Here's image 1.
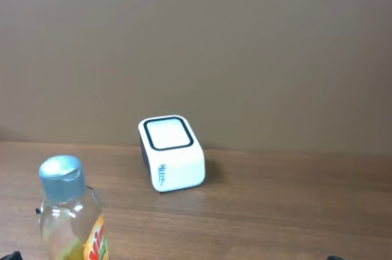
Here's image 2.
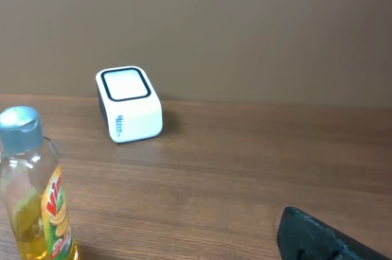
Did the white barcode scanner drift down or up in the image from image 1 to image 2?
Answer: up
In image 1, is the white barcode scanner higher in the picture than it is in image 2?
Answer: no
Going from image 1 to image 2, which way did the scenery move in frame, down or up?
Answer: up
